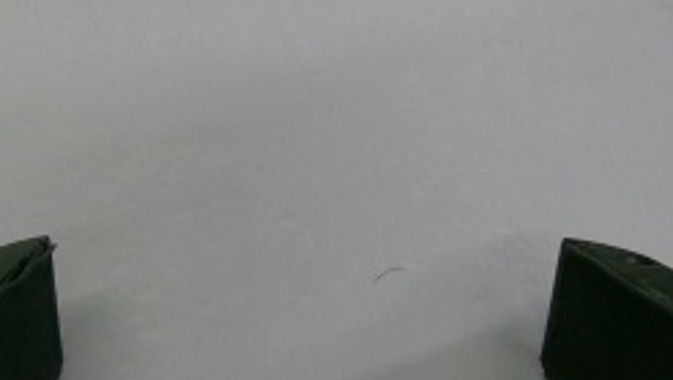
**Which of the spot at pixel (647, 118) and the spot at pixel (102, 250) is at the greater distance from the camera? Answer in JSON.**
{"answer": "spot at pixel (647, 118)"}

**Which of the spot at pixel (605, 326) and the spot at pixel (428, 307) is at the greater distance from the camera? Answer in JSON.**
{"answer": "spot at pixel (428, 307)"}

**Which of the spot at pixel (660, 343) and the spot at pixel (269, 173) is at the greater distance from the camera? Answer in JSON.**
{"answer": "spot at pixel (269, 173)"}

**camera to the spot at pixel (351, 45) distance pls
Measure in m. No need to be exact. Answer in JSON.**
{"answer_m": 0.14}

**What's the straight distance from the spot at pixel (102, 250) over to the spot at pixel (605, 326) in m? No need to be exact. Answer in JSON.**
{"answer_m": 0.08}

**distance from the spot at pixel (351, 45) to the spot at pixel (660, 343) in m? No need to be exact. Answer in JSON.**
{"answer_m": 0.09}

